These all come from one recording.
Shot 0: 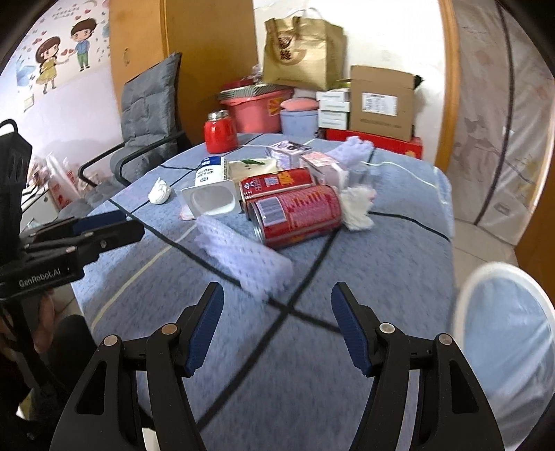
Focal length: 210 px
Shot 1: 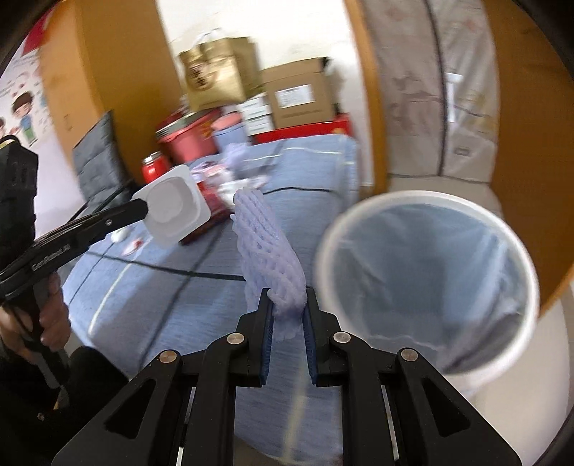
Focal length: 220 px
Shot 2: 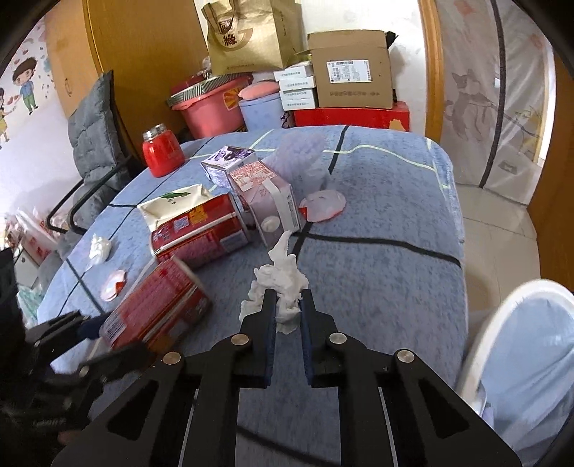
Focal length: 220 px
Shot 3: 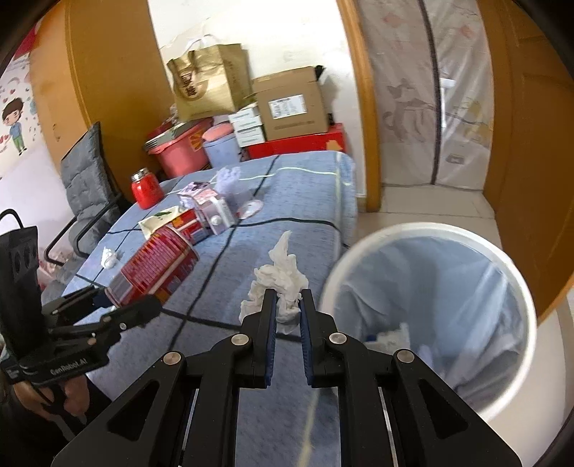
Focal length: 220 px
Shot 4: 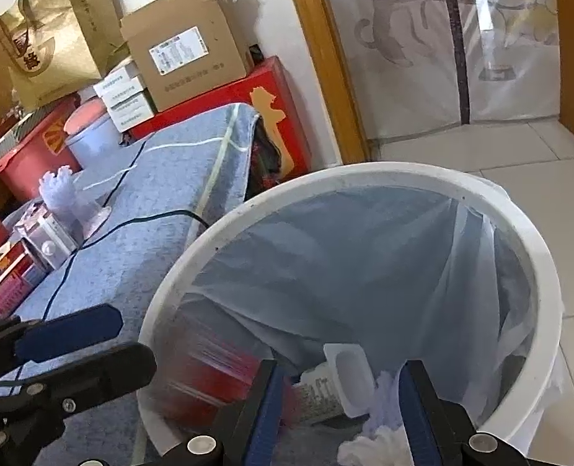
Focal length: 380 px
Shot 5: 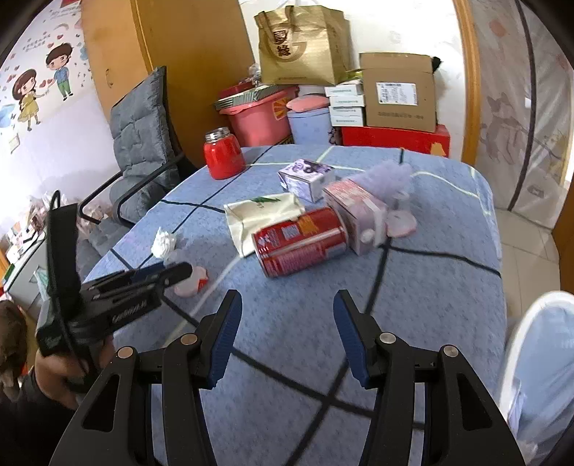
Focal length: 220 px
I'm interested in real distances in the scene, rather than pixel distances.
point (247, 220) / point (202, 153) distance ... 677 mm
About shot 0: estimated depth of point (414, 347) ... 63 mm
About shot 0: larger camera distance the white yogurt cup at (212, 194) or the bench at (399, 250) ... The white yogurt cup
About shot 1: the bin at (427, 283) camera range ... 276 mm
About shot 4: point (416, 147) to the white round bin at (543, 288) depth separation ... 1141 mm
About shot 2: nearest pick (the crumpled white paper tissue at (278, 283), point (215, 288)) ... The crumpled white paper tissue at (278, 283)
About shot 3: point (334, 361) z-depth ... 71 mm
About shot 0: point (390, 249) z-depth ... 195 mm
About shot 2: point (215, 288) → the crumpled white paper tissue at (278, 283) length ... 88 mm
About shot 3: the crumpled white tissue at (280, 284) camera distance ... 117 mm
